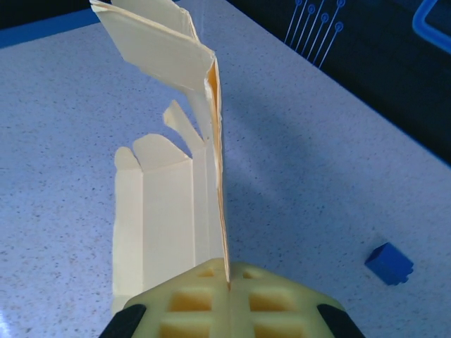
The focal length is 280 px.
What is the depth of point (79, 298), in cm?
31.4
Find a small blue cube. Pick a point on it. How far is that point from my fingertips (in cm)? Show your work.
Where the fingertips would meet: at (230, 274), depth: about 9.3 cm
Small blue cube: at (387, 262), depth: about 34.7 cm
Forward = object depth - fingertip depth = 34.7 - 9.3 = 25.4 cm
Right of the fingertips: about 20.4 cm
Down from the fingertips: about 8.0 cm
Total distance = sqrt(forward^2 + right^2 + down^2) = sqrt(25.4^2 + 20.4^2 + 8.0^2) = 33.5 cm
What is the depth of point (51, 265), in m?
0.33
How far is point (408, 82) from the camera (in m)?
0.50
